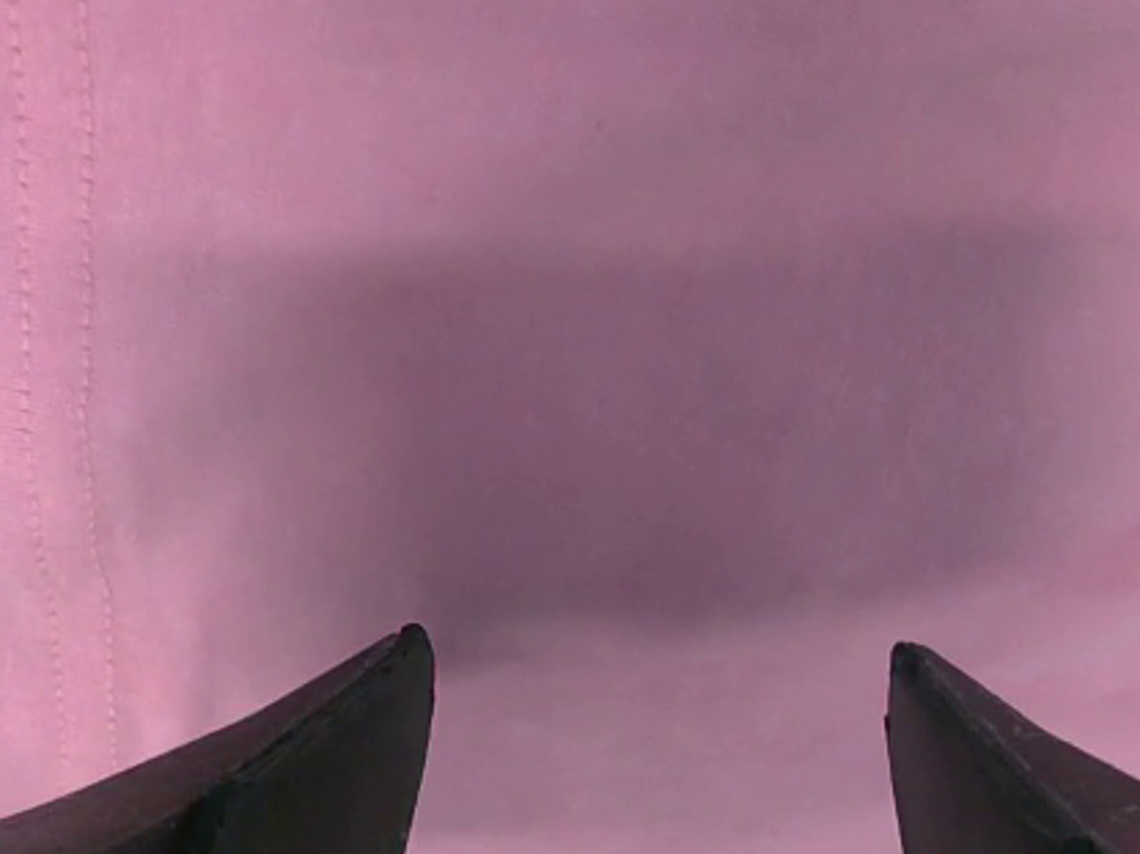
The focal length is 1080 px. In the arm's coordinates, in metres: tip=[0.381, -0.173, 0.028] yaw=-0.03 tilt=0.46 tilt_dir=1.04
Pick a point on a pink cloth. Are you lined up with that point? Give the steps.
Pink cloth: pixel (677, 286)
Spot straight below the gripper: (637, 603)
Gap right in the picture ≈ 0.007 m
Gap up in the picture ≈ 0.048 m
Picture right, in the arm's axes = (cos(yaw), sin(yaw)) = (cos(-0.03), sin(-0.03)) = (1.000, -0.030)
Picture up, in the arm's axes = (-sin(yaw), cos(yaw)) = (0.030, 1.000)
Move = gap right × picture right + gap up × picture up = 0.007 × (1.000, -0.030) + 0.048 × (0.030, 1.000) = (0.008, 0.048) m
Goal = tip + move = (0.381, -0.173) + (0.008, 0.048) = (0.389, -0.125) m
Distance to move = √(0.008² + 0.048²) = 0.049 m
Lined up (within 0.02 m)? 0.049 ≥ 0.02, so no
